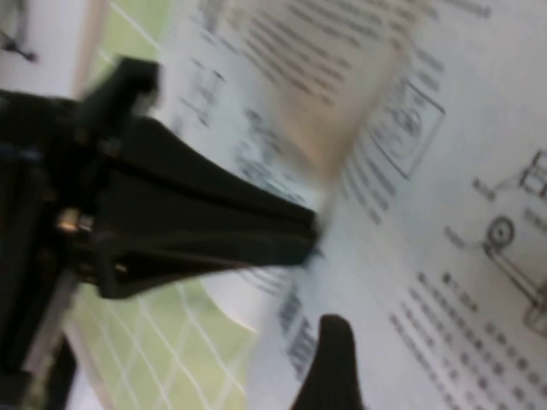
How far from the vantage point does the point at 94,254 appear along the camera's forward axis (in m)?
0.171

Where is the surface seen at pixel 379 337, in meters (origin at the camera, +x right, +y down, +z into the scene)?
(0.039, 0.044, 0.188)

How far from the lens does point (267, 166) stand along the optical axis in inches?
9.72

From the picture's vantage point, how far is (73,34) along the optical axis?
0.519 m

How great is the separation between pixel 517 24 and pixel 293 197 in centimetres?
11.3

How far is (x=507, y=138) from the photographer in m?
0.153

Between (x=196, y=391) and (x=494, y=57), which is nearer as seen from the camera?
(x=494, y=57)

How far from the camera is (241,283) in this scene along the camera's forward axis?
259 millimetres

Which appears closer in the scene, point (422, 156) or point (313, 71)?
point (422, 156)

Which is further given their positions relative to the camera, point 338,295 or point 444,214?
point 338,295

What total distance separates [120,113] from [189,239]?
0.194 feet

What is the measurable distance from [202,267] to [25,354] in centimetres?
6.5

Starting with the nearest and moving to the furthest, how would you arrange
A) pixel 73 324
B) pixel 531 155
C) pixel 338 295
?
pixel 531 155 < pixel 338 295 < pixel 73 324

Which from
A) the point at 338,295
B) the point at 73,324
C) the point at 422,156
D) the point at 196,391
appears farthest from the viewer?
the point at 73,324

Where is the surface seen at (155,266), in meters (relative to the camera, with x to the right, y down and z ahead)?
(-0.042, 0.018, 0.189)

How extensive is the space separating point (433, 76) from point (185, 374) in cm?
25.7

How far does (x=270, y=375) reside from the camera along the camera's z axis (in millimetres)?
233

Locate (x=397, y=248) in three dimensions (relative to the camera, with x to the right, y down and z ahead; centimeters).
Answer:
(4.4, 1.1, 18.2)

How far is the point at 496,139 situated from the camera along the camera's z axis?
0.156m

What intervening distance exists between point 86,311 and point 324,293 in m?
0.337

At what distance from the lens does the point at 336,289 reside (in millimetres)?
203

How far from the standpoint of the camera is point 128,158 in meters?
0.171
